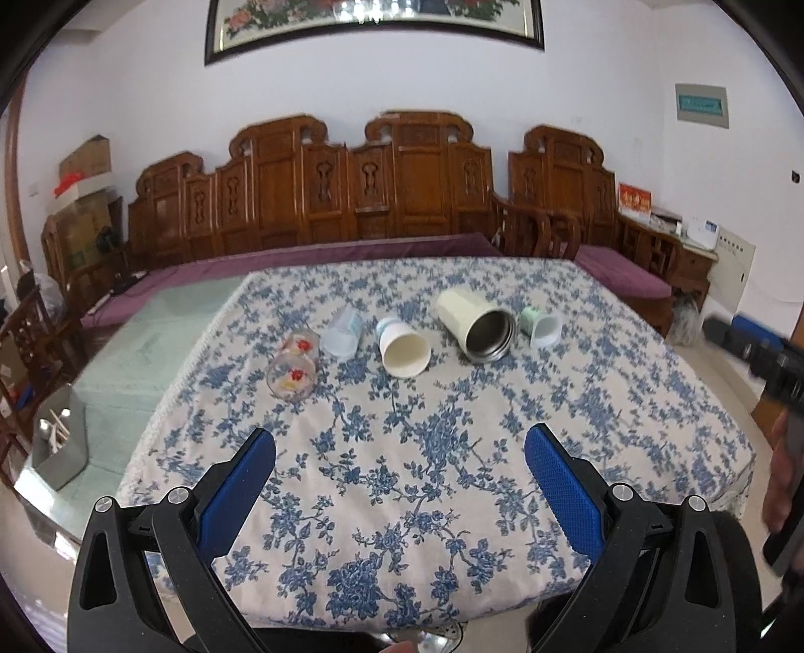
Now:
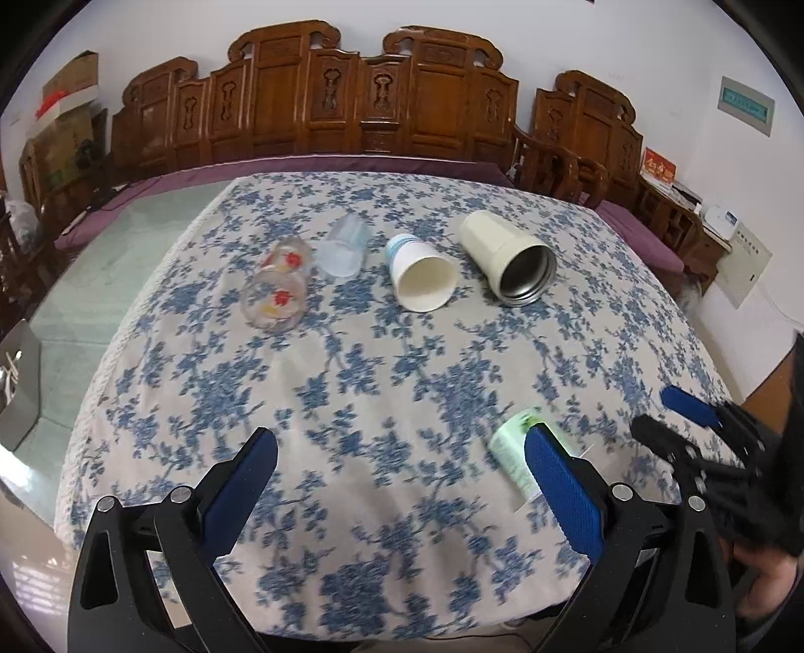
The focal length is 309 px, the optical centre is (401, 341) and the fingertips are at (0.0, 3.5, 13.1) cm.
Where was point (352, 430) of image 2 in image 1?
[353, 466]
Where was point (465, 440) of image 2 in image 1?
[441, 468]
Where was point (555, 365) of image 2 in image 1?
[520, 405]
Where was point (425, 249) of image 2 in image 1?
[401, 328]
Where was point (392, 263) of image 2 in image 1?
[380, 342]
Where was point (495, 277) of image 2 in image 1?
[463, 342]
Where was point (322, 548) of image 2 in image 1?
[330, 550]
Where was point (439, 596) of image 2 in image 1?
[422, 586]
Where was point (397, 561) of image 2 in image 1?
[388, 558]
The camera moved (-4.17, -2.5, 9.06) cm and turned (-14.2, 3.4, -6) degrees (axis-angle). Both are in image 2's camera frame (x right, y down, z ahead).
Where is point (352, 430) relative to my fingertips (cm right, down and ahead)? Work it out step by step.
Match in image 1: (353, 466)
Lens distortion: too large to triangulate
Depth by eye: about 24.9 cm
Right of the camera: about -4.1 cm
Down from the camera: about 7.4 cm
From the fingertips = (right, down, depth) - fingertips = (-4.1, 7.4, 24.9) - (0.0, 3.5, 13.1) = (-4.1, 3.9, 11.8) cm
Would closing now pinch that exact spot? no
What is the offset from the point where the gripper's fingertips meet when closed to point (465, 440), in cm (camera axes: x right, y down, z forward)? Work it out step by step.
Match in image 1: (441, 468)
Lens distortion: small
Without the rotation = (441, 468) rotated by (14.2, -3.4, 6) degrees = (412, 387)
Disparity in x = 412 - 465 = -53 px
Pixels from centre = 412 - 401 = 11 px
Depth = (focal length * move right - pixels from centre * move ahead) / disparity = (309 * (-4.17) - 11 * 9.06) / (-53) = (-1288.53 - 99.66) / (-53) = -1388.19 / (-53) = 26.2 cm
Right of the camera: about 5.7 cm
Down from the camera: about 8.8 cm
From the fingertips = (right, down, depth) - fingertips = (5.7, 8.8, 26.2) - (0.0, 3.5, 13.1) = (5.7, 5.3, 13.1) cm
Would closing now pinch that exact spot? no
